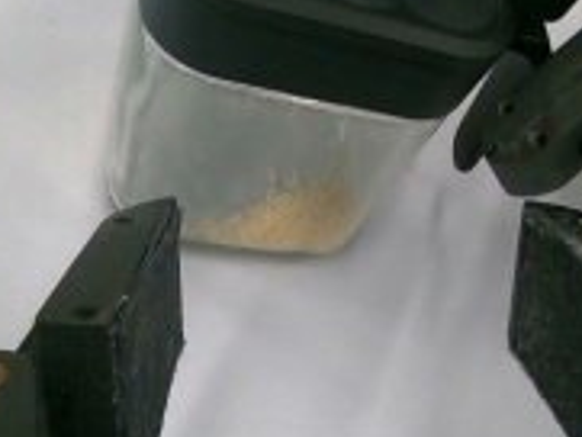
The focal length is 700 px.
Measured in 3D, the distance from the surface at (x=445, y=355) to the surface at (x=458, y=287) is 1 inch.
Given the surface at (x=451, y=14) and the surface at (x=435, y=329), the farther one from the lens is the surface at (x=435, y=329).
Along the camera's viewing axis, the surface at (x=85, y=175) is 8 inches out.
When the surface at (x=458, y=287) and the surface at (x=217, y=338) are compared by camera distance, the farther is the surface at (x=458, y=287).
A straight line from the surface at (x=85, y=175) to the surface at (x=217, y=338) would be 2 inches long.
